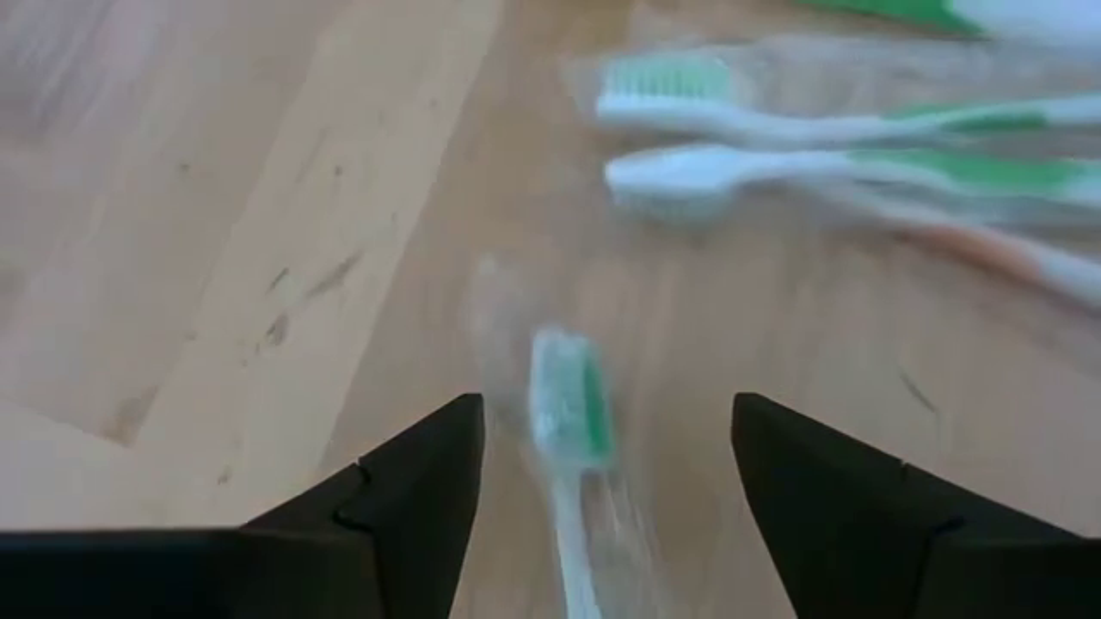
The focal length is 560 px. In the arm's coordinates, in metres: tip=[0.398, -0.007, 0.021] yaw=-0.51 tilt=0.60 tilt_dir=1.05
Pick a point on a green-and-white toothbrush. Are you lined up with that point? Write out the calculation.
Green-and-white toothbrush: at (666, 88)
Where the gripper would land if it went straight down: (597, 421)
Offset right in the picture ≈ 0.019 m
Offset up in the picture ≈ 0.084 m
Picture right, in the arm's axes = (cos(yaw), sin(yaw)) = (cos(-0.51), sin(-0.51)) = (0.873, -0.488)
Picture up, in the arm's axes = (-sin(yaw), cos(yaw)) = (0.488, 0.873)
Move = offset right · picture right + offset up · picture up = 0.019 · (0.873, -0.488) + 0.084 · (0.488, 0.873) = (0.058, 0.064) m
New position = tip + move = (0.398, -0.007) + (0.058, 0.064) = (0.456, 0.057) m
Distance to move = √(0.058² + 0.064²) = 0.086 m
Lined up (within 0.02 m)? 0.086 ≥ 0.02, so no
